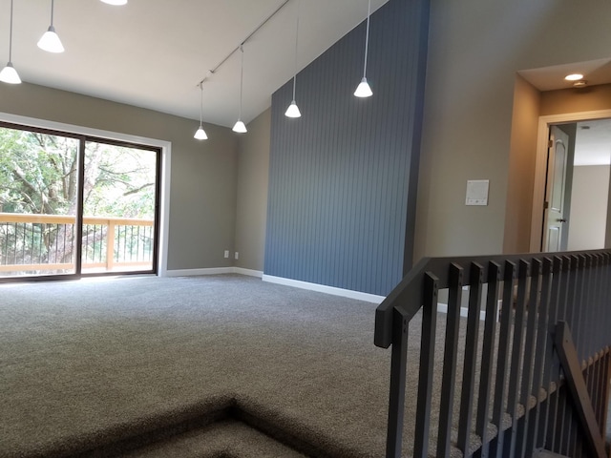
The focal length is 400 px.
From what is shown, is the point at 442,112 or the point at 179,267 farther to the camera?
the point at 179,267

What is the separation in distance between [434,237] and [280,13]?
2.97 metres

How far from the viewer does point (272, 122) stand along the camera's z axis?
230 inches

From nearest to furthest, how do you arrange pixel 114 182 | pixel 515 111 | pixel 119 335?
1. pixel 119 335
2. pixel 515 111
3. pixel 114 182

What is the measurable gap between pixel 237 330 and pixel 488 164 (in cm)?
292

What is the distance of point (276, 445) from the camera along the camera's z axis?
1.83m

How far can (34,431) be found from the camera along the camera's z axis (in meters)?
1.58

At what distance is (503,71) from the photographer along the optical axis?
3982 mm

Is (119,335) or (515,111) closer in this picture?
(119,335)

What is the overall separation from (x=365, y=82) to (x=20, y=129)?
4037mm

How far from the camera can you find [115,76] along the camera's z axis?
4770mm

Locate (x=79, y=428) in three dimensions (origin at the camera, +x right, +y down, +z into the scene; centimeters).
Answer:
(-90, 80, 161)

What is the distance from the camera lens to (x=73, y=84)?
4777mm

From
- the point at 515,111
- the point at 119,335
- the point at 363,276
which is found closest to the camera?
the point at 119,335

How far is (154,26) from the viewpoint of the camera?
4113 mm

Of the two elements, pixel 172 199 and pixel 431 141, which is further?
pixel 172 199

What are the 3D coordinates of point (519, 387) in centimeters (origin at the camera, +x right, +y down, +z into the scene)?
(114, 85, 215)

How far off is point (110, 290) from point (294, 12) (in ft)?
12.3

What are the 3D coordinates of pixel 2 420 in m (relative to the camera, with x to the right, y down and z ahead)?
(-1.24, 0.79, 1.65)

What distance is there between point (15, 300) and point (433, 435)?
4031 mm

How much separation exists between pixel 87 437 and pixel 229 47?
14.1 feet

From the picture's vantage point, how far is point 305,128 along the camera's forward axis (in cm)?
540

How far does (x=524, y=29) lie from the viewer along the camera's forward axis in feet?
12.6
